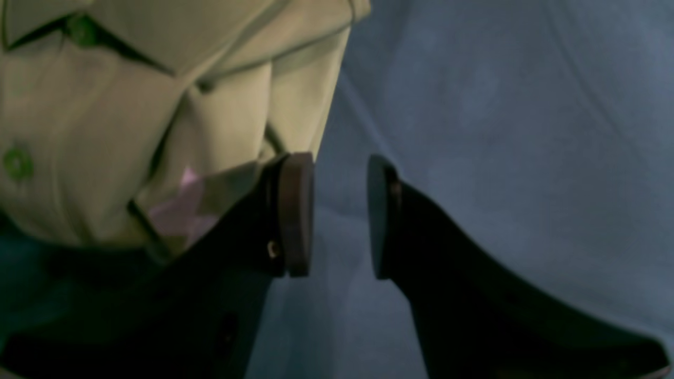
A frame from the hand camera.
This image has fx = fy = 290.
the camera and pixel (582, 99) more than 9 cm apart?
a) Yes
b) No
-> a)
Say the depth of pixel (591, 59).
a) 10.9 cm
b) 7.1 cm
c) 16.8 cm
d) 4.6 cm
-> c)
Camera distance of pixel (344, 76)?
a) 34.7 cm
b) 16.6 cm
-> b)
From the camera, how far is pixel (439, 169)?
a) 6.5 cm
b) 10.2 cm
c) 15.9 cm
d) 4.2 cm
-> c)
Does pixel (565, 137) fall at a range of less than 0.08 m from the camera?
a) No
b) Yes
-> a)
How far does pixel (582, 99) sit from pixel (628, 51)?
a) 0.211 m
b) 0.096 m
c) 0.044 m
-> c)
